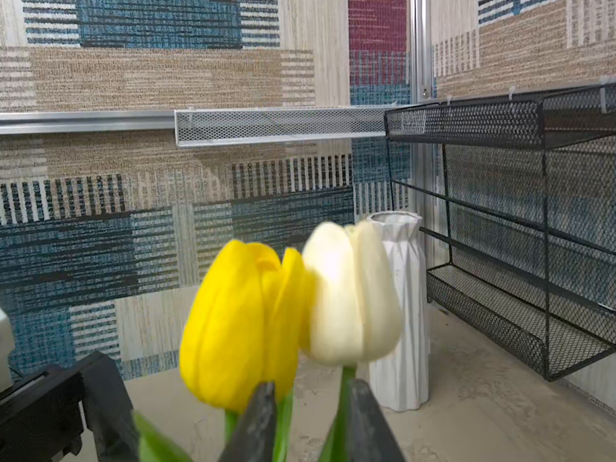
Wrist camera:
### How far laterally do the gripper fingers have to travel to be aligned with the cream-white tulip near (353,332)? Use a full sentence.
Laterally, the cream-white tulip near (353,332) lies away from the gripper tips by 0.5 inches to the right.

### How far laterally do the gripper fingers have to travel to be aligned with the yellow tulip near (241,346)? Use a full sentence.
Laterally, the yellow tulip near (241,346) lies away from the gripper tips by 0.6 inches to the left.

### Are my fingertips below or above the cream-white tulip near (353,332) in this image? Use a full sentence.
In the image, the fingertips are below the cream-white tulip near (353,332).

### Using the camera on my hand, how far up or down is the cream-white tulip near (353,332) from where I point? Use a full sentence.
The gripper's vertical error to the cream-white tulip near (353,332), expressed in its own frame, is 0.4 inches up.

